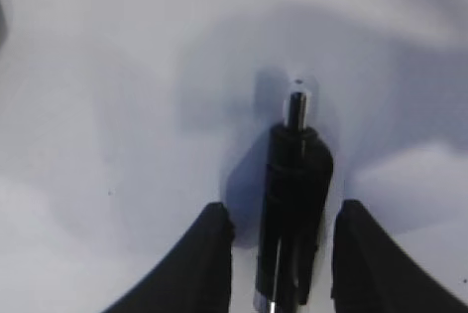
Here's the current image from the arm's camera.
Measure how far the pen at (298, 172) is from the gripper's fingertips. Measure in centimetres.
1.6
